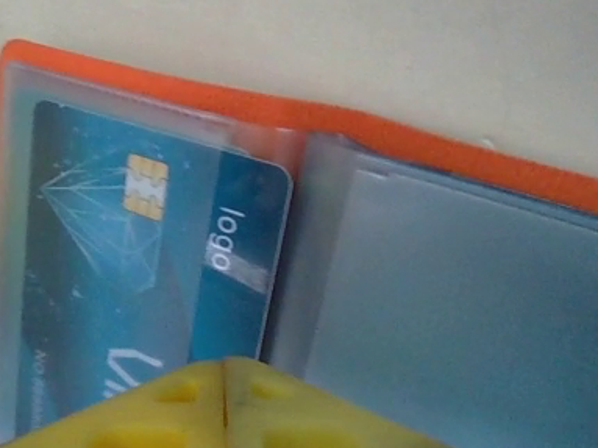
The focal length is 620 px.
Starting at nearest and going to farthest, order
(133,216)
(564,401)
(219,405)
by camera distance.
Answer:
(219,405), (564,401), (133,216)

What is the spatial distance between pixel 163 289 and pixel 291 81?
4.8cm

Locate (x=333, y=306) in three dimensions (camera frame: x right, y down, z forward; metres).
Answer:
(0.006, 0.014, 0.110)

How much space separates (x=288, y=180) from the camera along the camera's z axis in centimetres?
10.6

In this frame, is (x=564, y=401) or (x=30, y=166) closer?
(x=564, y=401)

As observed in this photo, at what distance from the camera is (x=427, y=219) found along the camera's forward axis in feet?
0.329

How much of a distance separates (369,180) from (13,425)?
120 millimetres

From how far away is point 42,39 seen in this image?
0.135 metres

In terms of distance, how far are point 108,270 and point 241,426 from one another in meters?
0.066

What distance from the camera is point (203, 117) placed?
111mm

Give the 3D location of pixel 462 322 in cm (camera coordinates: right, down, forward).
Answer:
(2.5, 1.5, 10.1)

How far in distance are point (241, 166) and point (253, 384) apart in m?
0.040

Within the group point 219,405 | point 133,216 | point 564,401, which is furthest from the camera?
point 133,216

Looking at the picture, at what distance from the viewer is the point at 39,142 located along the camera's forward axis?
12.9cm

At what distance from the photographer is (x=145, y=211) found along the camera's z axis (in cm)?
11.9

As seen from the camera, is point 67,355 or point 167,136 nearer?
point 167,136

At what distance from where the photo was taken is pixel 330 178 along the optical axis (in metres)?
0.105

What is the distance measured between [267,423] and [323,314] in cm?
3.8

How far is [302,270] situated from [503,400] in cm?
3.7

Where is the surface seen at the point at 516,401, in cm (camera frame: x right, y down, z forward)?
(3.2, 2.7, 10.0)

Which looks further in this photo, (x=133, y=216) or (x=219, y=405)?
(x=133, y=216)

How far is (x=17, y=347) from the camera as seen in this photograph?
0.491ft

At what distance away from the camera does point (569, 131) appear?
9.1cm
